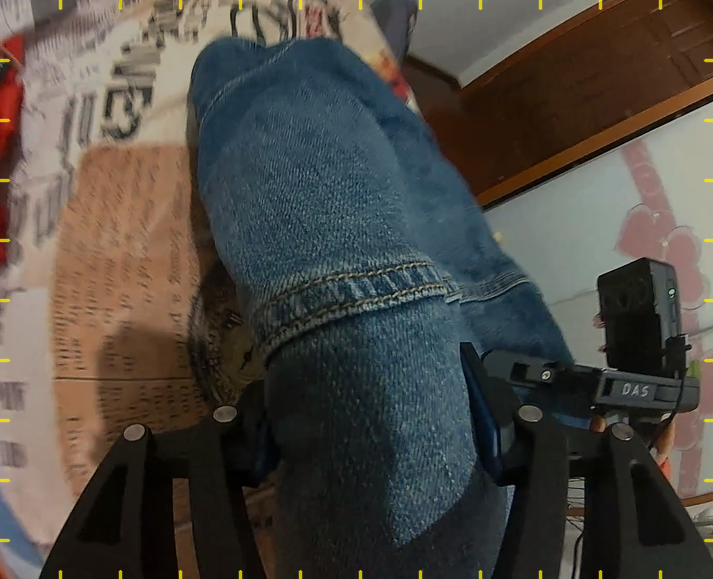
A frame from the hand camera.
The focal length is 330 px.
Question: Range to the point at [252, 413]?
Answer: 8.6 centimeters

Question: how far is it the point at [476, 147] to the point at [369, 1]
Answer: 106.7 centimeters

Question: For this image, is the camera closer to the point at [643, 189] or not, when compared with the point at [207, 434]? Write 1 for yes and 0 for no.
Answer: 0

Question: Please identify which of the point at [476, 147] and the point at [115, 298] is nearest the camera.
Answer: the point at [115, 298]

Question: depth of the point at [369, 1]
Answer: 103.9 centimeters

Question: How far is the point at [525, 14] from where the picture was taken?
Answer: 116.5 centimeters

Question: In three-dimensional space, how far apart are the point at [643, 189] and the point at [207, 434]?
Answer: 122.4 centimeters

